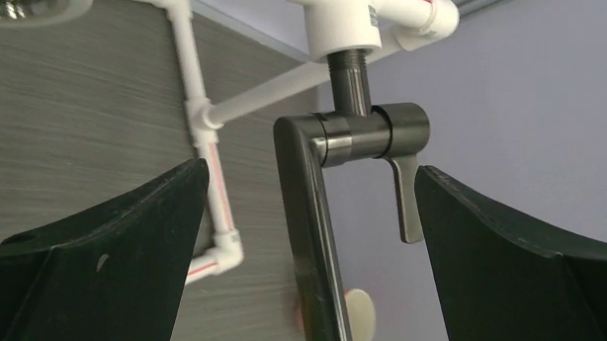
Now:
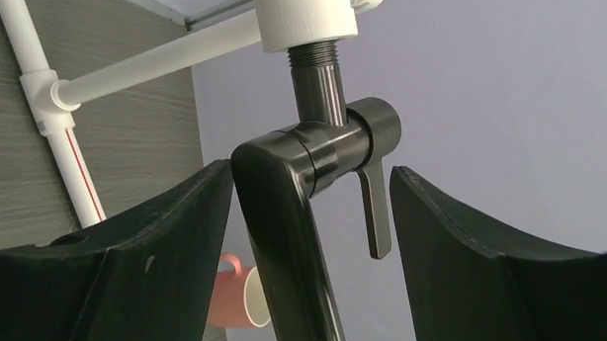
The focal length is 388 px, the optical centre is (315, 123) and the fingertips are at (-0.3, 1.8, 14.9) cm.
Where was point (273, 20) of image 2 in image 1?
[312, 35]
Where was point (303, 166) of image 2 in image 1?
[316, 138]
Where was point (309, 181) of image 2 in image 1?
[320, 151]
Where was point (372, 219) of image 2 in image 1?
[401, 206]
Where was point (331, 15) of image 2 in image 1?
[352, 29]
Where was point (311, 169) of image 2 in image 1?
[323, 141]
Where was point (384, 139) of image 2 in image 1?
[405, 134]
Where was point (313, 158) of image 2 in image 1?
[328, 134]
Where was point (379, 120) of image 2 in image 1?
[409, 120]
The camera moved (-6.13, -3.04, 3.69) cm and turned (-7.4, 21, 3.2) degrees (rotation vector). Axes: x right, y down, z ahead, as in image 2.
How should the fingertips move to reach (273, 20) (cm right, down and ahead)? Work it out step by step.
Same point in image 1: (312, 35)
Lens distortion: small
With the camera's turn undone = (312, 35) rotated by (7.4, -21, -3.2) degrees = (152, -25)
Parallax in x = 152 - 273 = -121 px
Pixels from centre = 152 - 315 = -163 px
Depth = (focal length · move right - pixels from centre · move ahead) / parallax = (388 · (-6.13) - (-163) · 3.69) / (-121) = (-2378.44 - (-601.47)) / (-121) = -1776.97 / (-121) = 14.7 cm
Right of the camera = (x - centre x) · depth / focal length = (273 - 315) · 14.7 / 388 = -1.6 cm
Down from the camera = (y - centre y) · depth / focal length = (20 - 123) · 14.7 / 388 = -3.9 cm
Offset = (right, down, depth) - fingertips = (-1.6, -3.9, 14.7) - (-0.3, 1.8, 14.9) = (-1.3, -5.7, -0.2) cm
Would the fingertips close on that exact spot? no
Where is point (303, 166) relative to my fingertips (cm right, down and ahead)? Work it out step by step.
Same point in image 1: (316, 138)
Lens distortion: small
With the camera's turn undone = (316, 138) rotated by (7.4, -21, -3.2) degrees = (166, 91)
Parallax in x = 166 - 303 = -137 px
Pixels from centre = 166 - 315 = -149 px
Depth = (focal length · move right - pixels from centre · move ahead) / parallax = (388 · (-6.13) - (-149) · 3.69) / (-137) = (-2378.44 - (-549.81)) / (-137) = -1828.63 / (-137) = 13.3 cm
Right of the camera = (x - centre x) · depth / focal length = (303 - 315) · 13.3 / 388 = -0.4 cm
Down from the camera = (y - centre y) · depth / focal length = (166 - 123) · 13.3 / 388 = 1.5 cm
Offset = (right, down, depth) - fingertips = (-0.4, 1.5, 13.3) - (-0.3, 1.8, 14.9) = (-0.1, -0.3, -1.6) cm
Would the fingertips close on that exact spot? maybe
